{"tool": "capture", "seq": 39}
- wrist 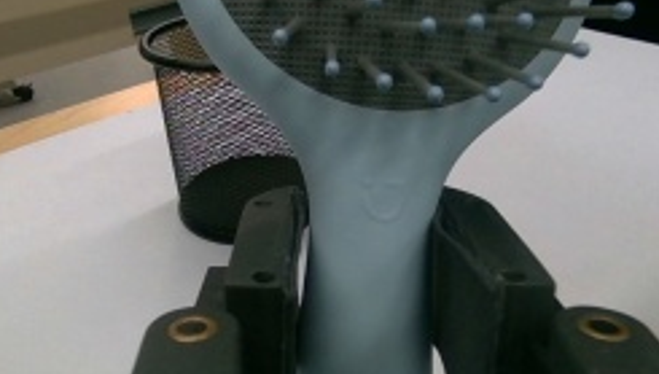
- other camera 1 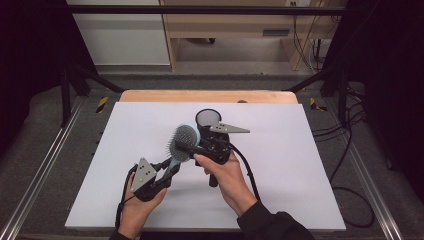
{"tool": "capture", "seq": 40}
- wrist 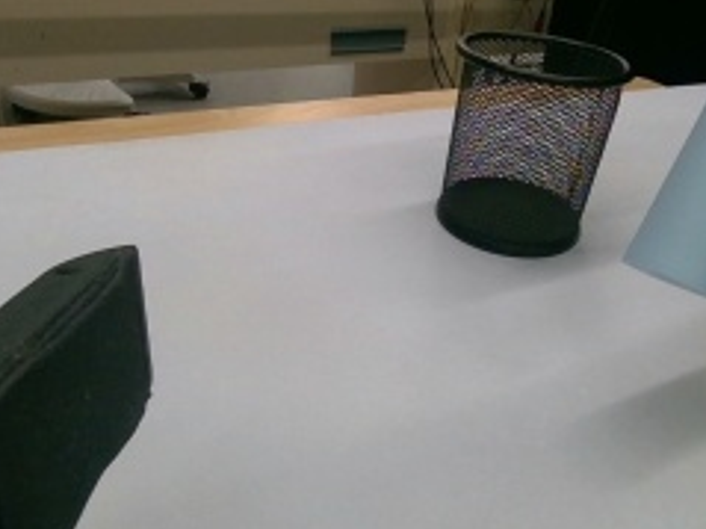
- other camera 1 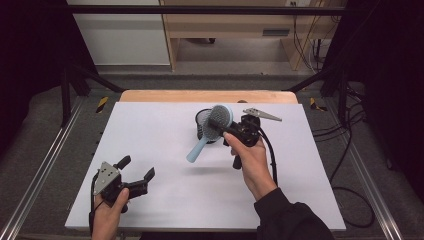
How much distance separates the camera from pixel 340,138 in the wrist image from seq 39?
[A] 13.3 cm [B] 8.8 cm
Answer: B
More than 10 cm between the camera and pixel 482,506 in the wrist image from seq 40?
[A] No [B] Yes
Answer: B
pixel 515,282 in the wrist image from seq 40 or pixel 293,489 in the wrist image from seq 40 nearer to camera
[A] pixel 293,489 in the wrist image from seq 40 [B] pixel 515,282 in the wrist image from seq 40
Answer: A
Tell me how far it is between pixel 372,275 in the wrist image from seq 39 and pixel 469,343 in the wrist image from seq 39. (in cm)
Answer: 1.7 cm
